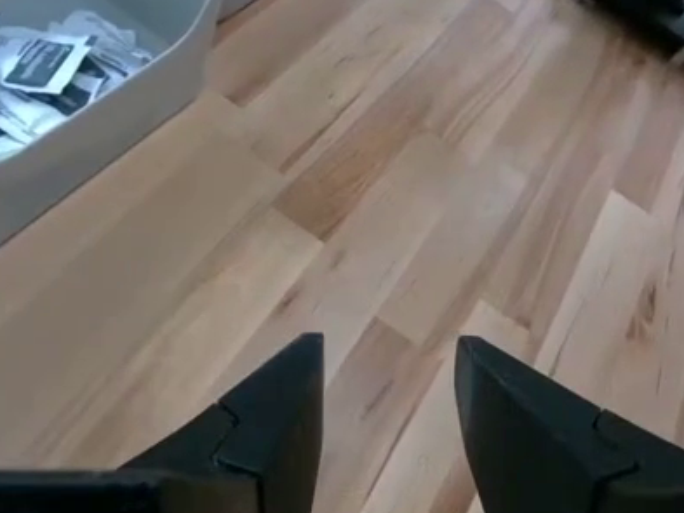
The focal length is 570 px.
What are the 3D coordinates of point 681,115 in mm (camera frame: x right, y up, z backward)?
(281, 116, -465)

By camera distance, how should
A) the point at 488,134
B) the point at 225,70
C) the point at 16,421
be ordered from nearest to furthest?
the point at 16,421
the point at 225,70
the point at 488,134

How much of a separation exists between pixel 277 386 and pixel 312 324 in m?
0.208

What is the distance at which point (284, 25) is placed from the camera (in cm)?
38.9

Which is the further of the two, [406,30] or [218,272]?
[406,30]

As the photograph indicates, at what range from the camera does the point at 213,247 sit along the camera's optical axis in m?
0.294

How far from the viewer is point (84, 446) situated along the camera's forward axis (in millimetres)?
234

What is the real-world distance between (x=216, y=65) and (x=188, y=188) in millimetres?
96

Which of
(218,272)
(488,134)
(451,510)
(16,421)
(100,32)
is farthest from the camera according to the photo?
(488,134)

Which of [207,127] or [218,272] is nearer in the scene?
[218,272]

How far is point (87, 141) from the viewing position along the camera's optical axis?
0.268 meters

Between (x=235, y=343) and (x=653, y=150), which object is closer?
(x=235, y=343)

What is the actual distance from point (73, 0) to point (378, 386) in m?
0.290

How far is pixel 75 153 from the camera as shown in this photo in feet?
0.873

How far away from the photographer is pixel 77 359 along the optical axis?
25.0 centimetres

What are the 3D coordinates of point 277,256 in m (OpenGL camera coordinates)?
(-0.034, 0.000, -0.302)

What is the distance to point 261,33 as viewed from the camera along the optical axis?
1.245 ft

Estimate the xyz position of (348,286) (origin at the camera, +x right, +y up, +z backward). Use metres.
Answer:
(0.004, -0.016, -0.305)

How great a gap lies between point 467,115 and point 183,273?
0.745 feet

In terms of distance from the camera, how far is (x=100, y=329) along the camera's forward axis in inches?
10.20

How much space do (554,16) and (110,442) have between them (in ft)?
1.544

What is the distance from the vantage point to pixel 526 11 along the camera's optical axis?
477 millimetres

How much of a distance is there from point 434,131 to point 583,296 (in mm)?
143
